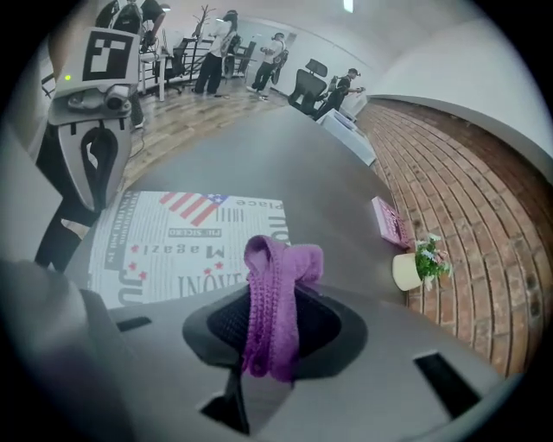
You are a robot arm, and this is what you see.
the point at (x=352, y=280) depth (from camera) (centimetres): 24
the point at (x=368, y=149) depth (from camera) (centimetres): 94
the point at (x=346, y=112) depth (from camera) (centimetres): 228
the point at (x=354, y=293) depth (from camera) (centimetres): 22
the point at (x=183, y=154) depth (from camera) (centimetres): 21
